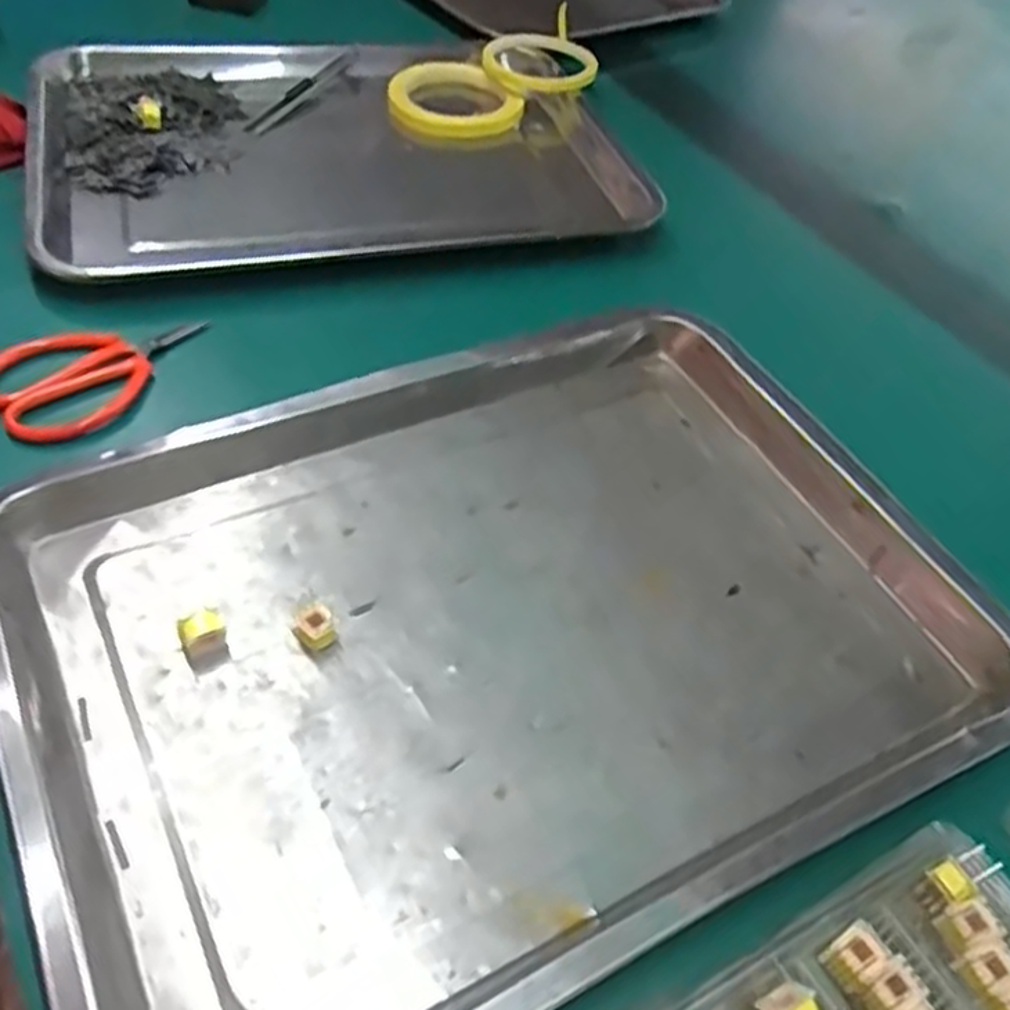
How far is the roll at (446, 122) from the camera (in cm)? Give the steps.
Endpoints: (387, 103), (525, 104)
Physical size ≈ 10.9 cm
Size in pixels = √((525 - 387)² + (104 - 103)²) = 138 px
Focal length ≈ 910 px
Distance from the camera = focal length × physical size / size in pixels = 910 × 10.9 / 138 = 71.9 cm
